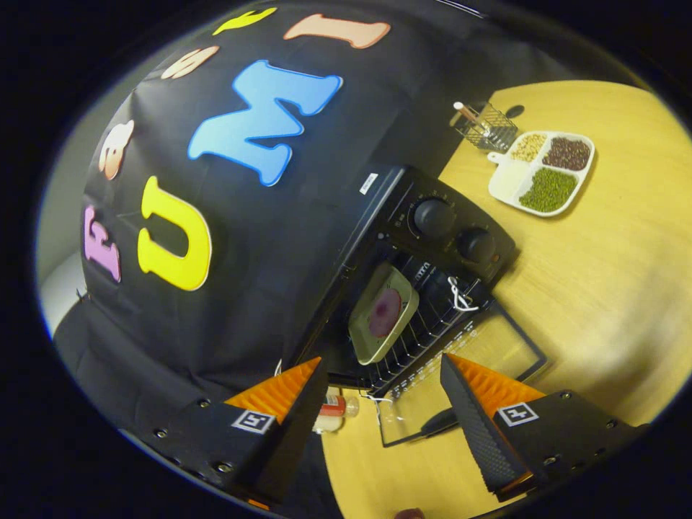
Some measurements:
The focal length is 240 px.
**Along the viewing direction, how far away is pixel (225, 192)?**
Approximately 43.8 centimetres

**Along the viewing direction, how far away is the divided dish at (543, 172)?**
Approximately 19.1 centimetres

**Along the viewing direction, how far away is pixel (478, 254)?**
Approximately 19.7 centimetres

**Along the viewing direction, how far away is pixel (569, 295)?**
Approximately 13.7 centimetres

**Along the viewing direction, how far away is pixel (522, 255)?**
Approximately 21.2 centimetres

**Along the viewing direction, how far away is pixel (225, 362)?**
Approximately 64.9 centimetres

